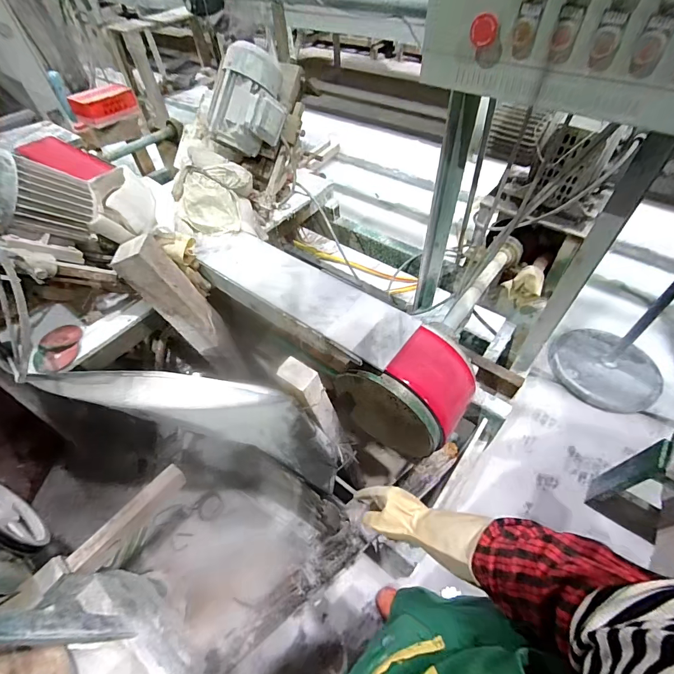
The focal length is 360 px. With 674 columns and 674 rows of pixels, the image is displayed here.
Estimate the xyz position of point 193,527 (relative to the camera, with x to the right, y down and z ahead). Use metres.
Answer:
(-0.485, 0.642, 1.223)

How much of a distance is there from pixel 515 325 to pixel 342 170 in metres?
1.949

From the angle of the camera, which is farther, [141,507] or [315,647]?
[315,647]

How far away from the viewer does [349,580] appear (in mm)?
1109

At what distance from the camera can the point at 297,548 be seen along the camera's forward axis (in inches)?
47.31

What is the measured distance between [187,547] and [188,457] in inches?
11.70

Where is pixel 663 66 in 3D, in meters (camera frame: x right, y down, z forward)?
(0.398, -0.330, 0.441)

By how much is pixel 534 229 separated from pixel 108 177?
45.13 inches

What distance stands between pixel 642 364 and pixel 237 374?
1629 mm

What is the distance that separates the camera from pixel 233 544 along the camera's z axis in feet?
3.871

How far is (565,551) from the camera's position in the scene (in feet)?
1.023

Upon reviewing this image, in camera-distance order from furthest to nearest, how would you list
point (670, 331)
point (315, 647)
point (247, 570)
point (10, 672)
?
point (670, 331)
point (247, 570)
point (315, 647)
point (10, 672)

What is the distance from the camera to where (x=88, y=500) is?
135.6 centimetres

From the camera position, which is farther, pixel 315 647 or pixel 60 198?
pixel 315 647

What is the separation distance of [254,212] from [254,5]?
1645mm

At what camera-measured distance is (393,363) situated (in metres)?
0.713

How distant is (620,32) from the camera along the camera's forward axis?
44.1 cm

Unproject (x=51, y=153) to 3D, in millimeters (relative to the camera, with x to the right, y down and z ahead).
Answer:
(-1071, -687, 1358)

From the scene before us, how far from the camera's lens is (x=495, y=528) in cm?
39.4

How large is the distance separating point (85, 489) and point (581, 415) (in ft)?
6.330

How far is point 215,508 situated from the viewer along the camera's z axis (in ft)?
4.049

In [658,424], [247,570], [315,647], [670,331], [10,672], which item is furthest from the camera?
[670,331]
